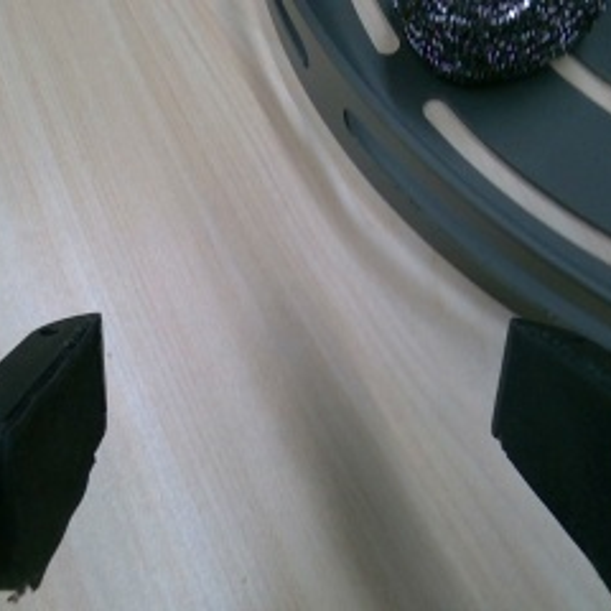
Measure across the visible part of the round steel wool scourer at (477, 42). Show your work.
Physical span ≈ 4.6 cm
Edges: (408, 42), (576, 42)
Span in pixels = 576 - 408 = 168 px
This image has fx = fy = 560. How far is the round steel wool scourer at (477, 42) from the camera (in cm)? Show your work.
Distance from the camera = focal length · physical span / span in pixels = 560 · 4.6 / 168 = 15.3 cm
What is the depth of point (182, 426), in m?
0.17
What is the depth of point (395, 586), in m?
0.15
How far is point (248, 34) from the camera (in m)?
0.19
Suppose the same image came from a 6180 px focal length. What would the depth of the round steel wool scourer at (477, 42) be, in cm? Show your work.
Distance from the camera = focal length · physical span / span in pixels = 6180 · 4.6 / 168 = 169.2 cm
